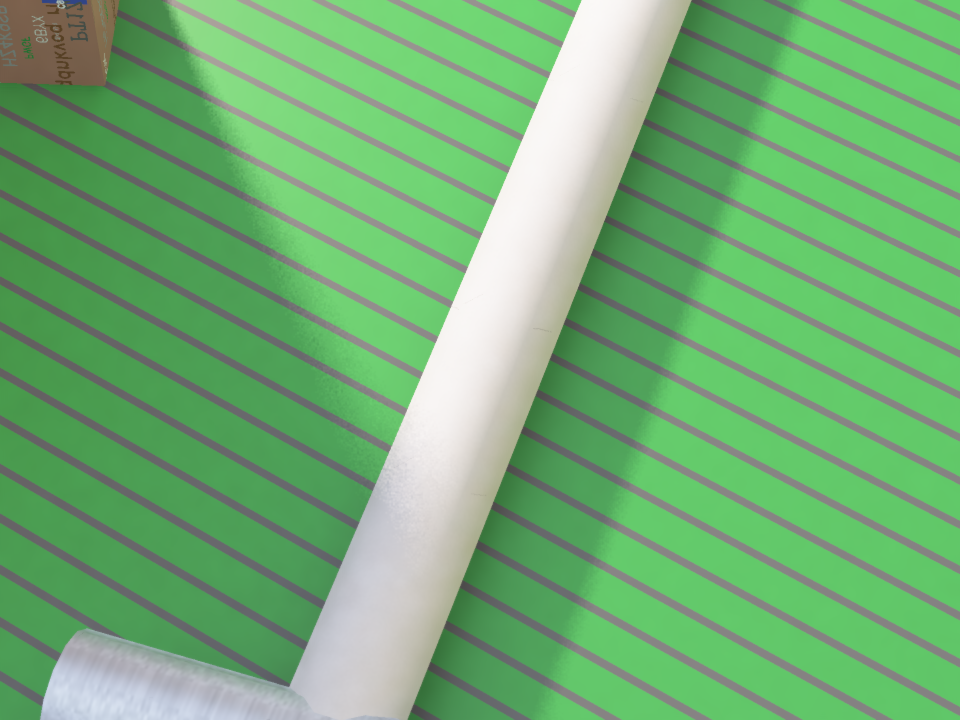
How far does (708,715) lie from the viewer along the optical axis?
0.59 m

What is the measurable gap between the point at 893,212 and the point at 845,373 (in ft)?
0.16

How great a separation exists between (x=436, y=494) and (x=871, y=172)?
15.0 centimetres

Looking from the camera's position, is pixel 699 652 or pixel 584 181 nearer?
pixel 699 652

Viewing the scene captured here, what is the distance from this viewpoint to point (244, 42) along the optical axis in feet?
2.30

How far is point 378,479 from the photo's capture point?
1.972ft

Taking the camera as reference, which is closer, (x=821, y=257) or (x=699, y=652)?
(x=699, y=652)

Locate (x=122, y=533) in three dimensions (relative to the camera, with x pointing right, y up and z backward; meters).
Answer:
(-0.077, -0.037, -0.616)

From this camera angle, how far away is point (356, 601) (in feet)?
1.89

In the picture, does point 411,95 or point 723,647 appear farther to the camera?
point 411,95

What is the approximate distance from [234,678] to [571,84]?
0.17 metres

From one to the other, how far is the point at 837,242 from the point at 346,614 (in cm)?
16.1

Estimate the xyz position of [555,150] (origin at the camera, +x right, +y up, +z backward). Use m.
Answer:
(0.017, 0.047, -0.646)

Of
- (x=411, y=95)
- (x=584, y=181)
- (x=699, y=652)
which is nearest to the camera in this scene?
(x=699, y=652)

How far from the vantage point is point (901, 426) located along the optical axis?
631mm

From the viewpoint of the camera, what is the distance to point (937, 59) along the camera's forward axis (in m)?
0.70

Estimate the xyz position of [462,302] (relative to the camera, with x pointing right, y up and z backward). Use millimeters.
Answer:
(-4, 13, -624)

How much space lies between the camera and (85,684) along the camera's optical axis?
0.56 metres

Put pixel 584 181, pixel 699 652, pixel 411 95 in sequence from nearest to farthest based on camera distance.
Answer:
1. pixel 699 652
2. pixel 584 181
3. pixel 411 95

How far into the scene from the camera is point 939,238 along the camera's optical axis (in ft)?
2.17

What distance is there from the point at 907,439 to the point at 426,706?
125 mm

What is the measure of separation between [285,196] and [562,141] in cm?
7.0

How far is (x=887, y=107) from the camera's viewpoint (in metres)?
0.69
